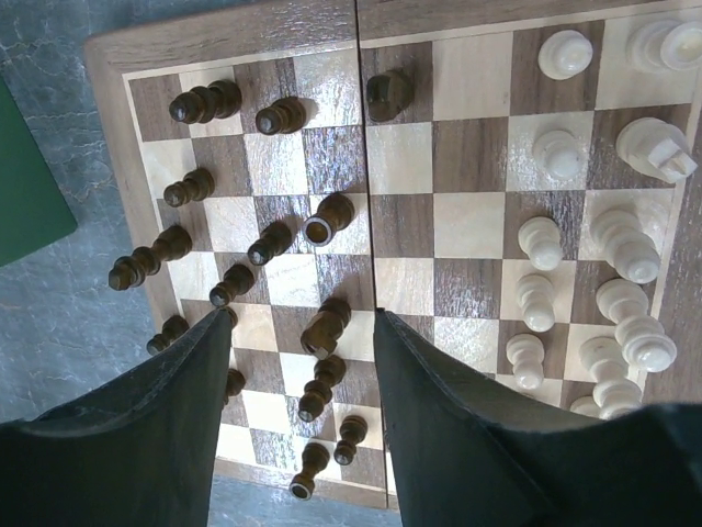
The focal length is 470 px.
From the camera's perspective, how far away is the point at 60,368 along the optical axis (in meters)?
0.369

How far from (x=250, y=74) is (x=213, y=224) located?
0.261 feet

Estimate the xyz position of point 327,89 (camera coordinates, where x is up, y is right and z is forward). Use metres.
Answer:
(0.075, -0.011, 0.204)

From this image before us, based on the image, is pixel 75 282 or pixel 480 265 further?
pixel 75 282

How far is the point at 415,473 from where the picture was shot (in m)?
0.094

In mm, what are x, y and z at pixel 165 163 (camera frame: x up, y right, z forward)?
(53, -97, 239)

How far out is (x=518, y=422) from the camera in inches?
2.58

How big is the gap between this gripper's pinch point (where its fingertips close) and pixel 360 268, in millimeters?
90

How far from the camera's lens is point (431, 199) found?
0.213 meters

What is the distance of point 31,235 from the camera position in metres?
0.270

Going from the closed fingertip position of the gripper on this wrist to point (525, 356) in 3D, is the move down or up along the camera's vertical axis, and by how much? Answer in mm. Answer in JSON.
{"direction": "down", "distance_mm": 24}

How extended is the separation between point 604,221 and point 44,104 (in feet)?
1.011

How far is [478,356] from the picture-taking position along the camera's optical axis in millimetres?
238

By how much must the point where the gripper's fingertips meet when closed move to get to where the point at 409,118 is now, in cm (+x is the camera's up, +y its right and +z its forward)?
(7.9, 4.0, 5.3)

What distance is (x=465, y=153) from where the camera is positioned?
0.661 ft

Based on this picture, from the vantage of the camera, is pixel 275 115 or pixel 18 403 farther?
pixel 18 403

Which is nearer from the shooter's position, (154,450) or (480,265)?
(154,450)

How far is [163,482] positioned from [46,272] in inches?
12.59

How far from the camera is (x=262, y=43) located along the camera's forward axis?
203mm

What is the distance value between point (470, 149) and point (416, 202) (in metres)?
0.032

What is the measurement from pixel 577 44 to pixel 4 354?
1.506 ft

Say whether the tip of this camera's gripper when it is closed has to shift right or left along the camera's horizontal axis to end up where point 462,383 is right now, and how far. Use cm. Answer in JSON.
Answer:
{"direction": "right", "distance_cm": 3.6}

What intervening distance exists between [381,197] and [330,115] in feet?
0.139

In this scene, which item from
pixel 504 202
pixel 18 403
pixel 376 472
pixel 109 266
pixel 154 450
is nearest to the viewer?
pixel 154 450

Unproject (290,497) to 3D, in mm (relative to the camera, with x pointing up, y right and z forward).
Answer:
(-179, -47, 356)

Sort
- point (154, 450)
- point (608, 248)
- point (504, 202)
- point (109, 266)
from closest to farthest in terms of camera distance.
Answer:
point (154, 450) → point (608, 248) → point (504, 202) → point (109, 266)

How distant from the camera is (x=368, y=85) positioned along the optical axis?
0.165m
